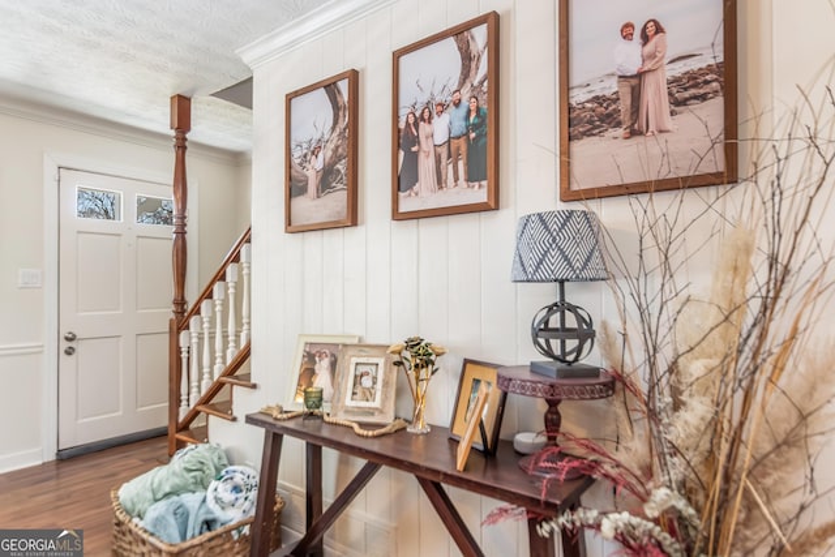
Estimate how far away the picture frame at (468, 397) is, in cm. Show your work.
Edges: (490, 362), (473, 447)
Physical size ~ 27.1 cm
Apparent size = sqrt((490 - 473)**2 + (447 - 362)**2) = 87 px
Focal length ~ 480 px
Depth = focal length * physical size / apparent size = 480 * 27.1 / 87 = 149.5 cm
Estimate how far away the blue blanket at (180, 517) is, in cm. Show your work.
Edges: (140, 523), (206, 496)
Physical size ~ 29.2 cm
Apparent size = sqrt((206 - 140)**2 + (523 - 496)**2) = 71 px
Depth = focal length * physical size / apparent size = 480 * 29.2 / 71 = 197.4 cm
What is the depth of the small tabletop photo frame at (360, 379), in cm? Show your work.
Edges: (364, 343), (364, 423)
Physical size ~ 29.6 cm
Apparent size = 423 - 343 = 80 px
Depth = focal length * physical size / apparent size = 480 * 29.6 / 80 = 177.6 cm
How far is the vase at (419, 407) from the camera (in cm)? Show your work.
Edges: (417, 382), (418, 434)
Physical size ~ 17.9 cm
Apparent size = sqrt((418 - 417)**2 + (434 - 382)**2) = 52 px
Depth = focal length * physical size / apparent size = 480 * 17.9 / 52 = 165.2 cm
